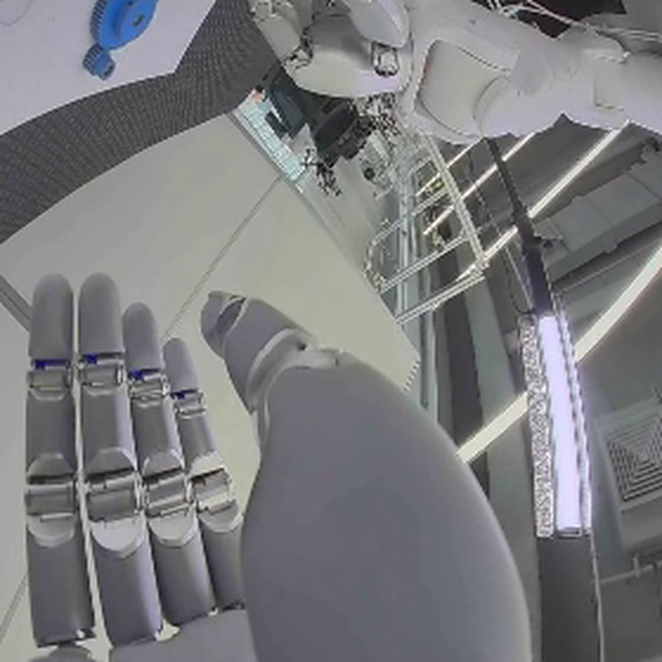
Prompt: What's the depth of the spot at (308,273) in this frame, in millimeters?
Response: About 1389 mm.

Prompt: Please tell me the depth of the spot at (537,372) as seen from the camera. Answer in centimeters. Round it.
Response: Around 62 cm.

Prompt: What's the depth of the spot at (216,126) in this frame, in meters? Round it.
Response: Roughly 1.29 m.

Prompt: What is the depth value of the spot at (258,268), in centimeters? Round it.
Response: Approximately 132 cm.

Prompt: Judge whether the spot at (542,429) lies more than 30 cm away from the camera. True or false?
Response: True

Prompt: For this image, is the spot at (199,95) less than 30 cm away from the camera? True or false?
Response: False

